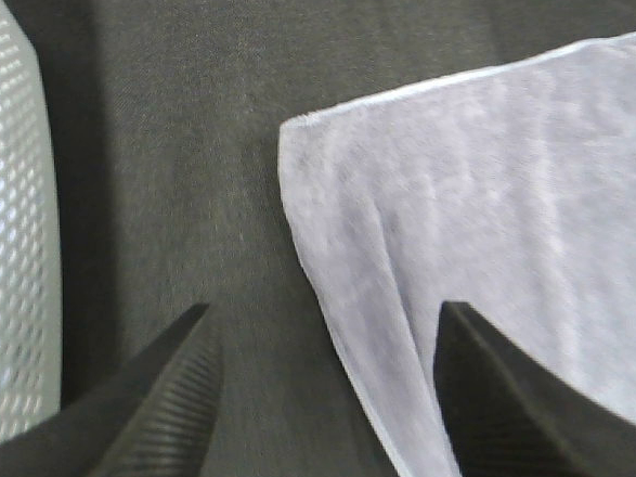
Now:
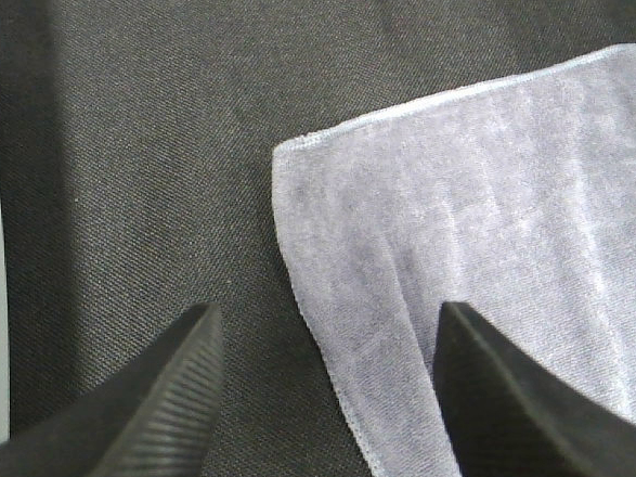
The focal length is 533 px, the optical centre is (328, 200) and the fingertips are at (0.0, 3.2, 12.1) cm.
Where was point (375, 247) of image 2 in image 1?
[365, 211]
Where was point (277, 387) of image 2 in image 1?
[281, 323]
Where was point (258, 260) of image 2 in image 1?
[266, 220]
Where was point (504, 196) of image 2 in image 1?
[478, 171]
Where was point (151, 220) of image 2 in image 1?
[178, 184]
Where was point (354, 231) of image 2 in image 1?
[348, 197]
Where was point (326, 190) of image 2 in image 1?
[325, 162]
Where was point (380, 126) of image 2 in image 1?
[373, 109]
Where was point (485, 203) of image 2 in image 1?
[461, 176]
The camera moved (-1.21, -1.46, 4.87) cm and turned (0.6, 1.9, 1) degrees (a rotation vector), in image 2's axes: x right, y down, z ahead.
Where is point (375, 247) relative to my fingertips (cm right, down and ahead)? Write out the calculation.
In image 1: (365, 211)
Lens distortion: small
Corrected for the turn = (365, 211) rotated by (-0.6, -1.9, -1) degrees = (348, 216)
Parallax in y = 216 - 247 = -31 px
Pixels from centre = 216 - 200 = 16 px
Depth = (focal length · move down - pixels from centre · move ahead) / parallax = (533 · (-1.46) - 16 · 4.87) / (-31) = (-778.18 - 77.92) / (-31) = -856.1 / (-31) = 27.6 cm
Right of the camera = (x - centre x) · depth / focal length = (375 - 328) · 27.6 / 533 = 2.4 cm
Down from the camera = (y - centre y) · depth / focal length = (247 - 200) · 27.6 / 533 = 2.4 cm
Offset = (right, down, depth) - fingertips = (2.4, 2.4, 27.6) - (0.0, 3.2, 12.1) = (2.4, -0.8, 15.5) cm
Is that point where the fingertips would close? no
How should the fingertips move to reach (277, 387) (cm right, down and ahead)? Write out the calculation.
In image 1: (281, 323)
Lens distortion: small
Corrected for the turn = (281, 323) rotated by (-0.6, -1.9, -1) degrees = (265, 330)
Parallax in y = 330 - 387 = -57 px
Pixels from centre = 330 - 200 = 130 px
Depth = (focal length · move down - pixels from centre · move ahead) / parallax = (533 · (-1.46) - 130 · 4.87) / (-57) = (-778.18 - 633.1) / (-57) = -1411.28 / (-57) = 24.8 cm
Right of the camera = (x - centre x) · depth / focal length = (277 - 328) · 24.8 / 533 = -2.4 cm
Down from the camera = (y - centre y) · depth / focal length = (387 - 200) · 24.8 / 533 = 8.7 cm
Offset = (right, down, depth) - fingertips = (-2.4, 8.7, 24.8) - (0.0, 3.2, 12.1) = (-2.4, 5.5, 12.7) cm
Is that point where the fingertips would close? no
